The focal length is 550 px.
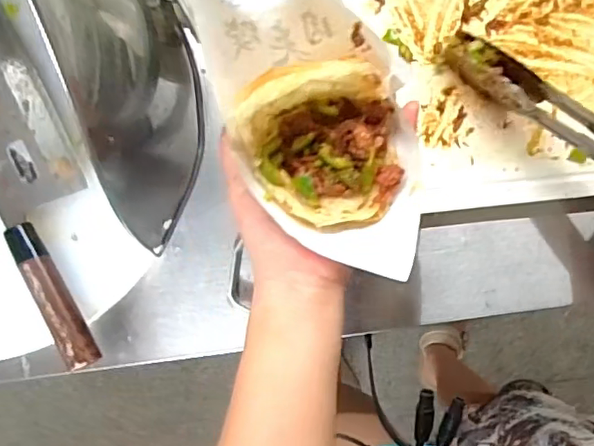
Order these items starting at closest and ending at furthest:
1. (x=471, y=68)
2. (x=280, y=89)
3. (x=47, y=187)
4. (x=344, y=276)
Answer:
(x=280, y=89) < (x=344, y=276) < (x=471, y=68) < (x=47, y=187)

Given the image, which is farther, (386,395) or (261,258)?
(386,395)

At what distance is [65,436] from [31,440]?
90mm

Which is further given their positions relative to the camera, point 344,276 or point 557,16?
point 557,16

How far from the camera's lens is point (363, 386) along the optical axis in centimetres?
123.9

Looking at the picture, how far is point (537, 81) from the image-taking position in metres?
0.382

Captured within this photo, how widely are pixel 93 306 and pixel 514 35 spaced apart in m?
0.405

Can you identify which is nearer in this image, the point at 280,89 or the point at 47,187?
the point at 280,89

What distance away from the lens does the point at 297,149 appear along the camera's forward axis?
35.1cm

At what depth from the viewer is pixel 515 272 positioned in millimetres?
438

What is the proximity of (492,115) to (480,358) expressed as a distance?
0.979 m

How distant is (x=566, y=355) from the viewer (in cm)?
120.8

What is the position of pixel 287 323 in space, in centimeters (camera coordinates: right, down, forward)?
(-0.4, 5.9, 32.3)

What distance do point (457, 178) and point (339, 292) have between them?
164 millimetres

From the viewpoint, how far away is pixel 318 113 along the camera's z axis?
36.4 cm

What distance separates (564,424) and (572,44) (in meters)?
0.390

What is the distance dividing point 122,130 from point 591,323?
1127 mm

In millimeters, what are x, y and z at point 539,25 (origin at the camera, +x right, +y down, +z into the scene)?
(190, -154, 414)

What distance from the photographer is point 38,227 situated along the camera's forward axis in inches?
19.22

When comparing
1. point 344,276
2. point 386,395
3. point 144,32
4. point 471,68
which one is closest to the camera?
point 344,276

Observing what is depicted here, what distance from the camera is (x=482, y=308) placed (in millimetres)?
451

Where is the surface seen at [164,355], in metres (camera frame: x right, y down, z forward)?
(-0.115, 0.121, 0.518)

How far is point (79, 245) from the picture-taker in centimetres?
49.2
